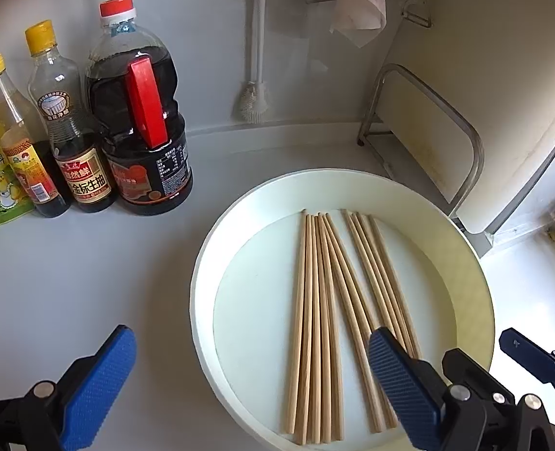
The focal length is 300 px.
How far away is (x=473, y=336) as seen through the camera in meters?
0.245

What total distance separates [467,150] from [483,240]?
15.3 centimetres

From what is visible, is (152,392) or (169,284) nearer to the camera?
(152,392)

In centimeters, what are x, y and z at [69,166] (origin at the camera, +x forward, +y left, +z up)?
(28.2, 24.1, 7.4)

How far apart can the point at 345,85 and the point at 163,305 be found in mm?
393

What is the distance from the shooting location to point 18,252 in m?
0.300

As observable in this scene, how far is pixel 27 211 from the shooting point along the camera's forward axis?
33.9 cm

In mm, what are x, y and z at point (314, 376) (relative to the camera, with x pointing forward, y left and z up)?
(236, -34, -132)

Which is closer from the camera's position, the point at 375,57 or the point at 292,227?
the point at 292,227

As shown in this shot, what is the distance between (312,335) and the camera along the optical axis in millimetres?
260

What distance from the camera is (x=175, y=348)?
10.39 inches

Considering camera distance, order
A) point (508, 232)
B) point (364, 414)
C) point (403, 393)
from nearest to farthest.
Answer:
point (403, 393)
point (364, 414)
point (508, 232)

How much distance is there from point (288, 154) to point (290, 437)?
383mm

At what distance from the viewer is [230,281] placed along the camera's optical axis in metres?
0.288

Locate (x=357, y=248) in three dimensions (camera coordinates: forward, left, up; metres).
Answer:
(0.325, -0.090, -0.025)

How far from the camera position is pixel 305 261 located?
0.306m

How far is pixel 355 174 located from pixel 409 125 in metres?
0.139

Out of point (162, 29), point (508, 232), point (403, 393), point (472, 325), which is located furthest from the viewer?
point (508, 232)

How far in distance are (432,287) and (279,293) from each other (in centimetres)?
18.1

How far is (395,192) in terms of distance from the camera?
1.063ft

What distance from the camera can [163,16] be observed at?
26.1 centimetres

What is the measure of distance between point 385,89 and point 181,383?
465 millimetres

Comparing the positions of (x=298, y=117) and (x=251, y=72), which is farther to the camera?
(x=298, y=117)
